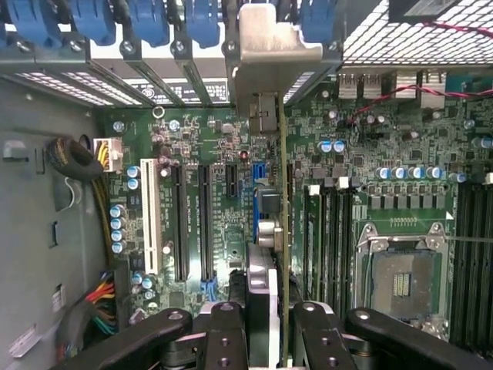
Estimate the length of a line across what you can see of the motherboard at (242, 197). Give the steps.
Real size ~ 27.6 cm
Endpoints: (109, 187), (457, 215)
Size in the image = sqrt((457 - 109)**2 + (215 - 187)**2) = 349 px
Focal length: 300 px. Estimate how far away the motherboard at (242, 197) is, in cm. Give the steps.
Depth = focal length * real size / size in the image = 300 * 27.6 / 349 = 23.7 cm
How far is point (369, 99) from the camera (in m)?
0.23
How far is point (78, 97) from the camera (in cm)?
18.4
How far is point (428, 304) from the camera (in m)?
0.25
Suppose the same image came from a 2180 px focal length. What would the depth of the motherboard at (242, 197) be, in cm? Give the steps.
Depth = focal length * real size / size in the image = 2180 * 27.6 / 349 = 172.4 cm
